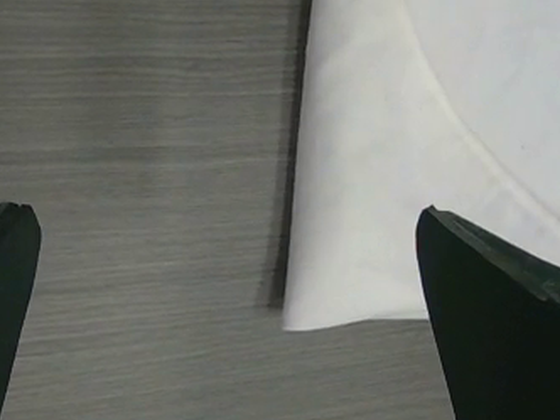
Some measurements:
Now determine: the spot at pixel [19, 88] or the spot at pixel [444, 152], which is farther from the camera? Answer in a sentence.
Between the spot at pixel [19, 88] and the spot at pixel [444, 152], the object deeper in the scene is the spot at pixel [444, 152].
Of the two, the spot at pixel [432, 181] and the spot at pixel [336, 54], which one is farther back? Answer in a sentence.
Depth comparison of the spot at pixel [432, 181] and the spot at pixel [336, 54]: the farther is the spot at pixel [432, 181].
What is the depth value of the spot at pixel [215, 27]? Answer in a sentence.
The distance between the lens and the spot at pixel [215, 27] is 337 mm.
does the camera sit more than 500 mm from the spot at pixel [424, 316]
no
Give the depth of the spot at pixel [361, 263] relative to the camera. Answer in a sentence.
The distance between the lens and the spot at pixel [361, 263] is 358 mm.
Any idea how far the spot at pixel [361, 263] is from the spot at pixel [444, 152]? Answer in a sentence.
Measured in 3D, the distance from the spot at pixel [361, 263] to the spot at pixel [444, 152] is 89 mm.
